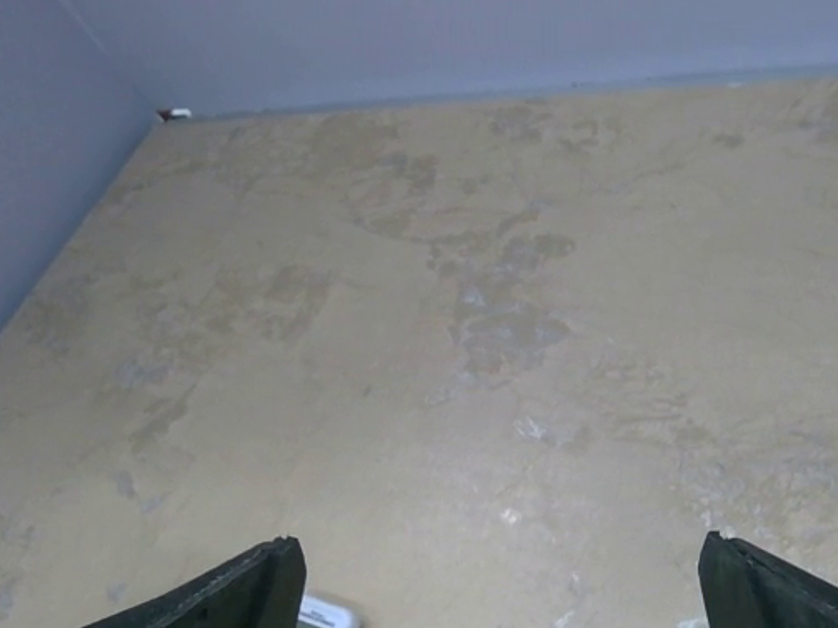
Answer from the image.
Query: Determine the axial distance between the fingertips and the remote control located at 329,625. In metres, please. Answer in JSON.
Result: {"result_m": 0.118}
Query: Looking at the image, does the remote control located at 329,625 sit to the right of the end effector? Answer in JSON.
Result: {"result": false}
